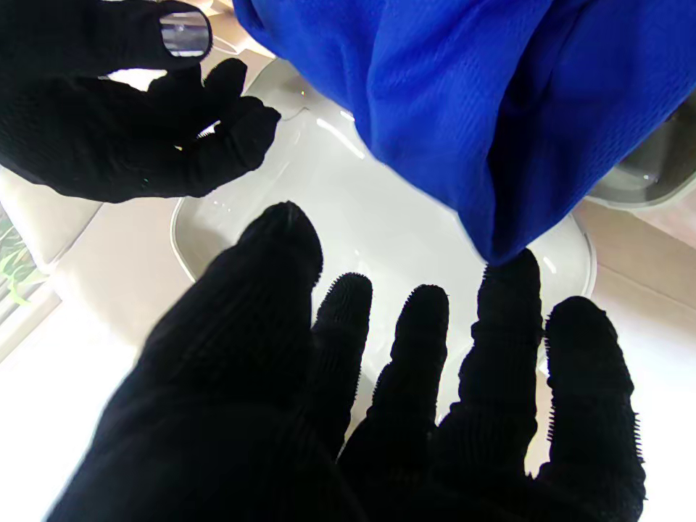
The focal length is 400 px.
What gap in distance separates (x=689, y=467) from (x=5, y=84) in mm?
437

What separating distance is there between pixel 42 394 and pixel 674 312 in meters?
0.558

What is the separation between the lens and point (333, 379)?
0.393 ft

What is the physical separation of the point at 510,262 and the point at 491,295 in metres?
0.012

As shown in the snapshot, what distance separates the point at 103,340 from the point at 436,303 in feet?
1.183

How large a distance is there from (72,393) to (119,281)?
0.376ft

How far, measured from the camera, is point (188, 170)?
191 millimetres

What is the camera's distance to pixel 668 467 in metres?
0.277

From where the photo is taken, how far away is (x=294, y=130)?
1.298 feet

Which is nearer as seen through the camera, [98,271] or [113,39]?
[113,39]

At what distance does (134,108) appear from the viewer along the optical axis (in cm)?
20.5

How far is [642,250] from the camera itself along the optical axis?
0.985ft

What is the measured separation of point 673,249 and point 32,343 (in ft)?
1.921

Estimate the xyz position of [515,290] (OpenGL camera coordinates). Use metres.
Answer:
(0.051, -0.009, -0.120)

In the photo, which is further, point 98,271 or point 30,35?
point 98,271

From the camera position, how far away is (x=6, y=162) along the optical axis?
16.0cm

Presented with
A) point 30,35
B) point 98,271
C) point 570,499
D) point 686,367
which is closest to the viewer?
point 570,499

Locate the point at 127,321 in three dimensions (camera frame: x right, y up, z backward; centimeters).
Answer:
(-20.8, -5.7, -37.1)

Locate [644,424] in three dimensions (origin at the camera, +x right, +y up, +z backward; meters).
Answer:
(0.217, -0.120, -0.287)

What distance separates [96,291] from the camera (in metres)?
0.391

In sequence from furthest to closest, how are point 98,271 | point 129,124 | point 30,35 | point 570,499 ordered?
point 98,271 > point 129,124 > point 30,35 > point 570,499

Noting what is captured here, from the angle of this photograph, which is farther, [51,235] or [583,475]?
[51,235]

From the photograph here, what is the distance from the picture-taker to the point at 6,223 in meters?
0.469
